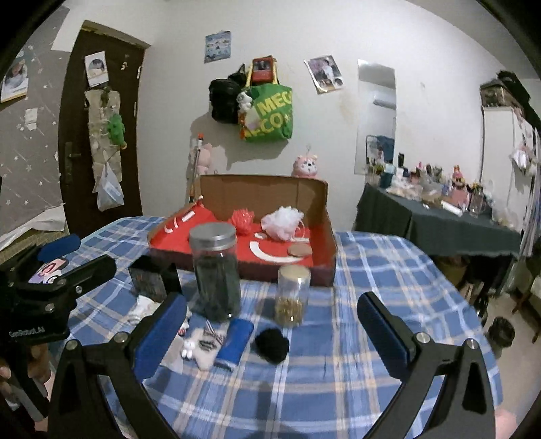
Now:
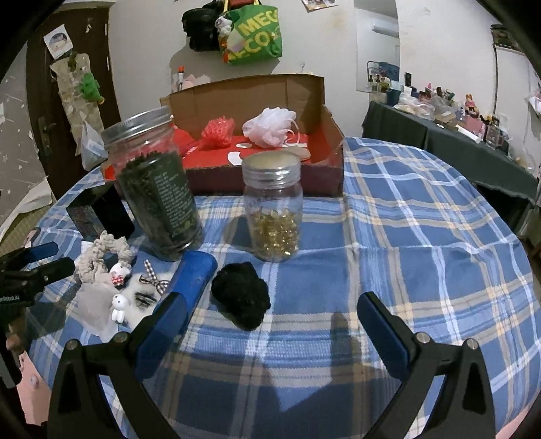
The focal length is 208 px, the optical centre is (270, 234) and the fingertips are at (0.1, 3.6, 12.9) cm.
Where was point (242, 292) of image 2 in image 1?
[277, 344]
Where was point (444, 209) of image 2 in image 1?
[408, 291]
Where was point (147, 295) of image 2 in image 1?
[209, 342]
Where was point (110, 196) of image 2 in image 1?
[170, 268]
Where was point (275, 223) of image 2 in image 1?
[291, 306]
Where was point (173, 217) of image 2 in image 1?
[230, 298]
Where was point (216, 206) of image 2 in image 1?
[248, 289]
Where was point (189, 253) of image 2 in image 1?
[235, 320]
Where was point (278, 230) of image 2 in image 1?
[293, 310]
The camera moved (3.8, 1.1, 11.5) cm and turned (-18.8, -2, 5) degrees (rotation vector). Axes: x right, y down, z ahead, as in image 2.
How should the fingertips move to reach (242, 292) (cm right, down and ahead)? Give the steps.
In image 1: (277, 344)
Lens distortion: large, but it mostly cancels out here
Corrected for the turn = (277, 344) rotated by (18.8, 2, -5) degrees = (289, 266)
Shift in x = 289 - 242 = 47 px
Pixels from centre = 289 - 270 = 19 px
Depth = (focal length × move right - pixels from centre × move ahead) / shift = (208 × 3.8 - 19 × 11.5) / 47 = (790.4 - 218.5) / 47 = 571.9 / 47 = 12.2 cm
Right of the camera = (x - centre x) × depth / focal length = (242 - 270) × 12.2 / 208 = -1.6 cm
Down from the camera = (y - centre y) × depth / focal length = (292 - 234) × 12.2 / 208 = 3.4 cm
From the fingertips = (right, down, depth) - fingertips = (-1.6, 3.4, 12.2) - (0.1, 3.6, 12.9) = (-1.7, -0.2, -0.7) cm
If I closed now, would that point be between the fingertips? yes
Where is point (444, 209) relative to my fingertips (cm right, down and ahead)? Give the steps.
In image 1: (408, 291)
Lens distortion: too large to triangulate
Depth ≈ 20.6 cm
Right of the camera ≈ 23.5 cm
Down from the camera ≈ -3.3 cm
From the fingertips = (right, down, depth) - fingertips = (23.5, -3.3, 20.6) - (0.1, 3.6, 12.9) = (23.4, -6.9, 7.7) cm
If I closed now, would that point be between the fingertips? no
